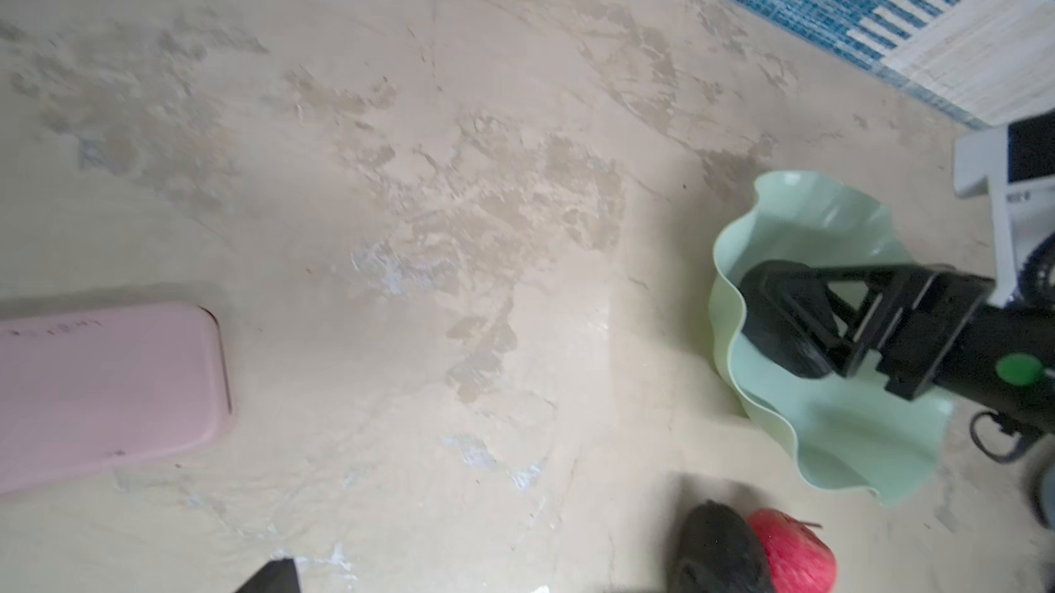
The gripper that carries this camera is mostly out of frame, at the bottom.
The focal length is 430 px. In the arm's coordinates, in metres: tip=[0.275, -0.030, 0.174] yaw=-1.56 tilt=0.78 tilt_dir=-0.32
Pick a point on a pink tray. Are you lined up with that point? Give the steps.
Pink tray: at (43, 399)
Spot straight below the gripper: (390, 514)
Gap right in the picture ≈ -0.150 m
Gap up in the picture ≈ 0.051 m
Picture right, in the arm's axes = (cos(yaw), sin(yaw)) = (cos(-1.56), sin(-1.56)) = (0.011, -1.000)
Picture up, in the arm's axes = (-sin(yaw), cos(yaw)) = (1.000, 0.011)
Move = gap right × picture right + gap up × picture up = -0.150 × (0.011, -1.000) + 0.051 × (1.000, 0.011) = (0.049, 0.151) m
Target = tip + move = (0.275, -0.030) + (0.049, 0.151) = (0.324, 0.121) m
Distance to move = √(0.049² + 0.151²) = 0.159 m
Lined up (within 0.02 m)? 0.159 ≥ 0.02, so no
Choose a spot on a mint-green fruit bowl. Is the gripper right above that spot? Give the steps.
Mint-green fruit bowl: at (859, 439)
Spot straight below the gripper: (390, 514)
Gap right in the picture ≈ 0.348 m
Gap up in the picture ≈ 0.042 m
Picture right, in the arm's axes = (cos(yaw), sin(yaw)) = (cos(-1.56), sin(-1.56)) = (0.011, -1.000)
Picture up, in the arm's axes = (-sin(yaw), cos(yaw)) = (1.000, 0.011)
Move = gap right × picture right + gap up × picture up = 0.348 × (0.011, -1.000) + 0.042 × (1.000, 0.011) = (0.046, -0.348) m
Target = tip + move = (0.275, -0.030) + (0.046, -0.348) = (0.321, -0.378) m
Distance to move = √(0.046² + (-0.348)²) = 0.351 m
Lined up (within 0.02 m)? 0.351 ≥ 0.02, so no
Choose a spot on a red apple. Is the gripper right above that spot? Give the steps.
Red apple: at (800, 555)
Spot straight below the gripper: (390, 514)
Gap right in the picture ≈ 0.253 m
Gap up in the picture ≈ -0.027 m
Picture right, in the arm's axes = (cos(yaw), sin(yaw)) = (cos(-1.56), sin(-1.56)) = (0.011, -1.000)
Picture up, in the arm's axes = (-sin(yaw), cos(yaw)) = (1.000, 0.011)
Move = gap right × picture right + gap up × picture up = 0.253 × (0.011, -1.000) + (-0.027) × (1.000, 0.011) = (-0.024, -0.253) m
Target = tip + move = (0.275, -0.030) + (-0.024, -0.253) = (0.251, -0.283) m
Distance to move = √((-0.024)² + (-0.253)²) = 0.254 m
Lined up (within 0.02 m)? 0.254 ≥ 0.02, so no
